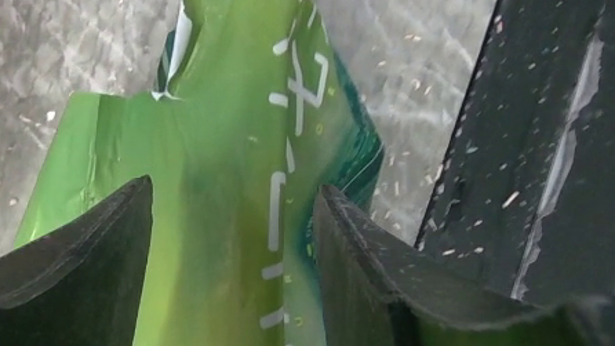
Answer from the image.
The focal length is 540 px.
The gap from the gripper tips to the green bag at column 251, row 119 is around 1 inch.
